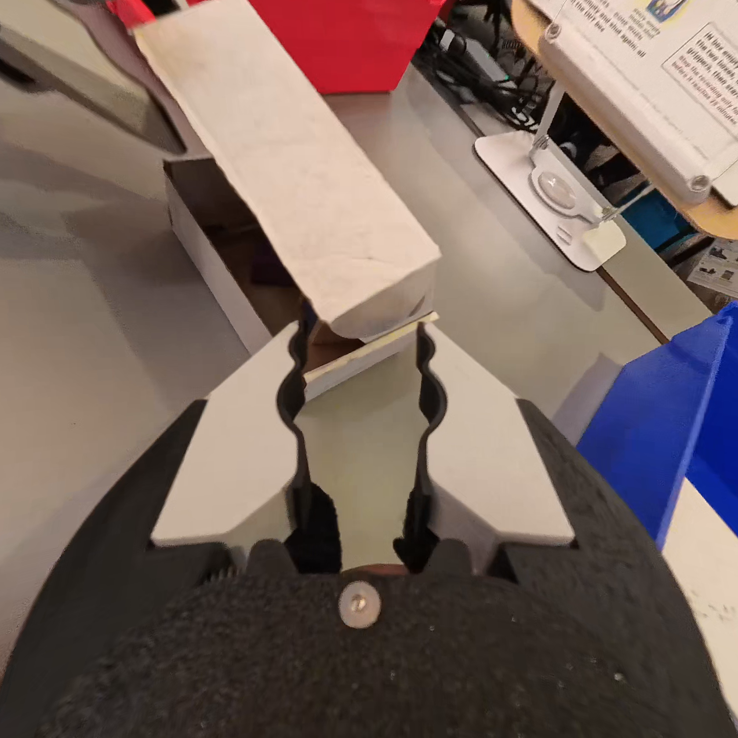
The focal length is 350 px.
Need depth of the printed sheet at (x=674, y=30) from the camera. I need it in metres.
0.300
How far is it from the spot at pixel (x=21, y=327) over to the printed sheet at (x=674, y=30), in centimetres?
53.5
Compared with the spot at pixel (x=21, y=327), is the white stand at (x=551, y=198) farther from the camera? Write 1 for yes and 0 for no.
1
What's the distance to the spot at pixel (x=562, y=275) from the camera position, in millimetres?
410
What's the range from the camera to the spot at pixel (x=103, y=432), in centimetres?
18.2
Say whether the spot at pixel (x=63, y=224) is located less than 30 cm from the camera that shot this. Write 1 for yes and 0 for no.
1
